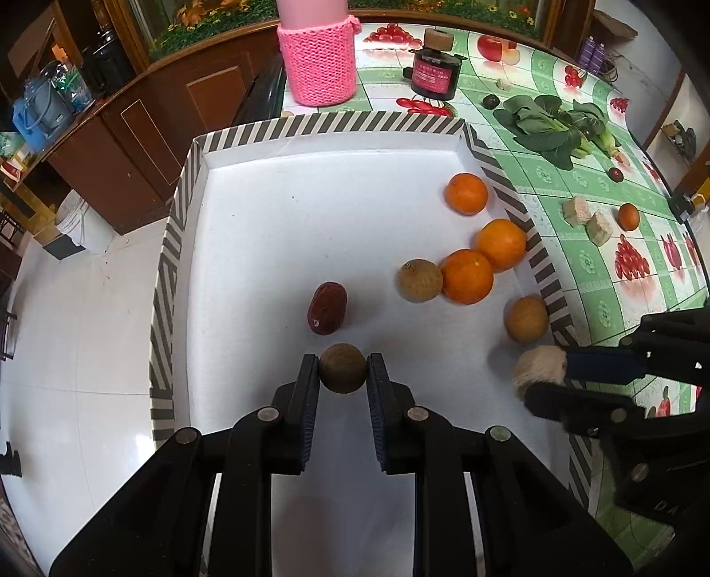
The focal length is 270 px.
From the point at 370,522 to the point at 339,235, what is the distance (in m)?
0.173

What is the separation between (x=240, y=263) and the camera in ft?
0.532

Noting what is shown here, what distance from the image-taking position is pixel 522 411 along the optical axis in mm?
128

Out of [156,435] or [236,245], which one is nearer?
[156,435]

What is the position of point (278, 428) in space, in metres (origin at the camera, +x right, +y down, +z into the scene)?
(-0.020, 0.042, 0.075)

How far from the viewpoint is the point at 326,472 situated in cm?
11.9

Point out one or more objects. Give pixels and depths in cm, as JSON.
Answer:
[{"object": "dark red date", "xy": [327, 307], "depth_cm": 13.9}, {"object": "dark jar", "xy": [435, 73], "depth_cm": 22.2}, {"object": "small brown round fruit", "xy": [343, 367], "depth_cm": 10.8}, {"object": "white tray", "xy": [266, 231], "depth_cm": 17.2}, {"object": "pink knitted jar", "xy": [317, 62], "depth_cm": 19.7}]

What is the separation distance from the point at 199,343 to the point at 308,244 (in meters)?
0.090

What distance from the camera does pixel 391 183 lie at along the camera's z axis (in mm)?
190

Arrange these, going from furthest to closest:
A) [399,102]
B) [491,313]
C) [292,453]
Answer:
[399,102]
[491,313]
[292,453]

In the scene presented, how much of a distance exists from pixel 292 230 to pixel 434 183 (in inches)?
4.53

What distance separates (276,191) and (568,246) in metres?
0.245

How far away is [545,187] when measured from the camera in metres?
0.197

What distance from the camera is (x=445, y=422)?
0.073 metres

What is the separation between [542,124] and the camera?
0.684 ft

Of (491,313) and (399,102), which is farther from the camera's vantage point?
(399,102)

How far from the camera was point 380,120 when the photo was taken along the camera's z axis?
0.181 meters

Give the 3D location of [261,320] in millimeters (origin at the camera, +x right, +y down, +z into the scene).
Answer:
(-45, 17, 149)
